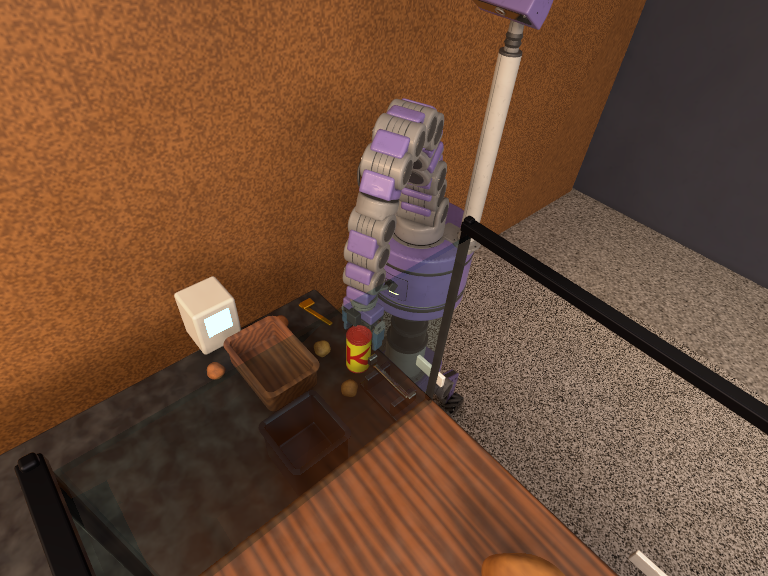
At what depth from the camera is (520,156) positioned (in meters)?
2.920

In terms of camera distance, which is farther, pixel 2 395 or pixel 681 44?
pixel 681 44

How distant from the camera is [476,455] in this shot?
992 millimetres

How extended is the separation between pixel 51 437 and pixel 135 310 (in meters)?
0.603

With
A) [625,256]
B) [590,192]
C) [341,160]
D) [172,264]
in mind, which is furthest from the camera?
[590,192]

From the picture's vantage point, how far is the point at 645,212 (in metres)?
3.496

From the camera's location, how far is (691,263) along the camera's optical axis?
3.254m

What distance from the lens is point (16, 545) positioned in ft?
3.161

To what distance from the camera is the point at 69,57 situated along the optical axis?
112.9 centimetres

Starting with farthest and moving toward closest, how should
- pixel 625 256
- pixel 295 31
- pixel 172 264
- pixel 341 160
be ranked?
pixel 625 256 > pixel 341 160 > pixel 172 264 > pixel 295 31

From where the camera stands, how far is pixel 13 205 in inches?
48.22

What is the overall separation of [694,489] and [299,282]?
6.539 ft

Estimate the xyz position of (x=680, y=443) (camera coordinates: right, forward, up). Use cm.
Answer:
(141.6, 226.9, -74.3)

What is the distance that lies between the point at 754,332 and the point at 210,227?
3076 millimetres

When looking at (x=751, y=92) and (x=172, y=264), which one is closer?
(x=172, y=264)

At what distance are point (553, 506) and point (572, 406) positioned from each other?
1.773 feet

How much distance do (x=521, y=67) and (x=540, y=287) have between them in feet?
4.235

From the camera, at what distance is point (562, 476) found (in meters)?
2.117

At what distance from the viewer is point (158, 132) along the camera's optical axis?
1.368 metres

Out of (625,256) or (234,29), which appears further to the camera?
(625,256)

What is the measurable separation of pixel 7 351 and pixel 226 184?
0.830 m

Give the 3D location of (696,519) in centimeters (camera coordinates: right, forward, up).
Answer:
(132.7, 201.8, -98.3)

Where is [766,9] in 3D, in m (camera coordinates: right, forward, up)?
(2.038, 2.531, 1.484)
